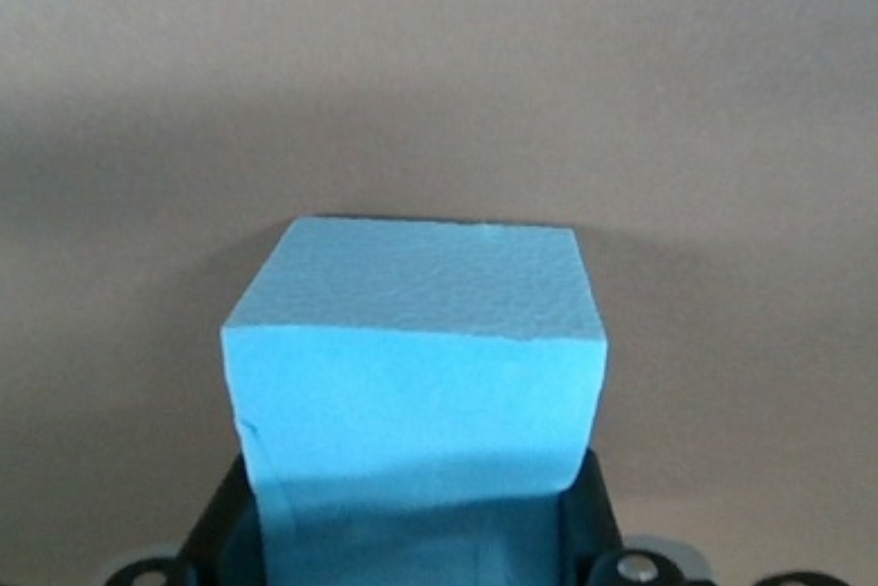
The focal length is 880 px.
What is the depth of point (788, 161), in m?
0.188
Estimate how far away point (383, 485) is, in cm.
14.1
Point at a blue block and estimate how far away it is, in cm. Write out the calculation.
Location: (415, 363)
Opposite edges: (243, 441), (584, 449)
Apparent size = √((584 − 243)² + (449 − 441)²) = 341 px
Physical size ≈ 5.4 cm
Distance from the camera = focal length × physical size / apparent size = 880 × 5.4 / 341 = 13.9 cm
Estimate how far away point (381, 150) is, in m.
0.187
